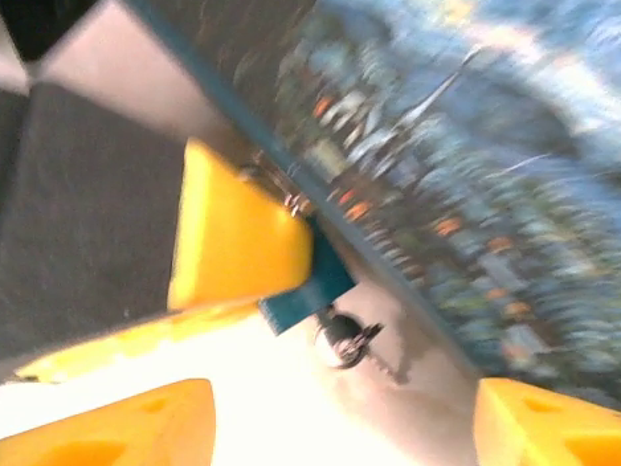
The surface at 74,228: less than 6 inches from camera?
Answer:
yes
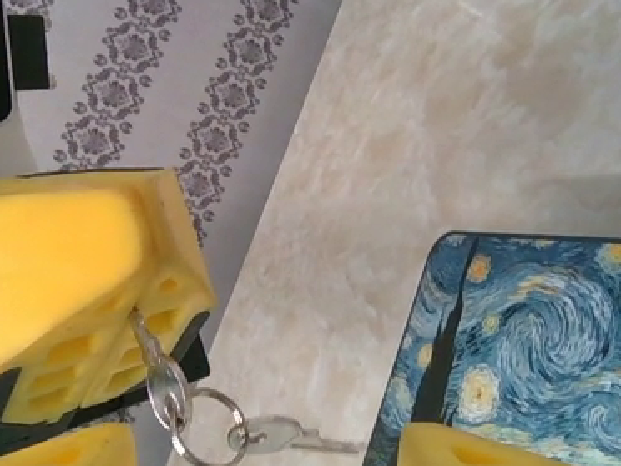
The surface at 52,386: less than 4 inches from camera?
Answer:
no
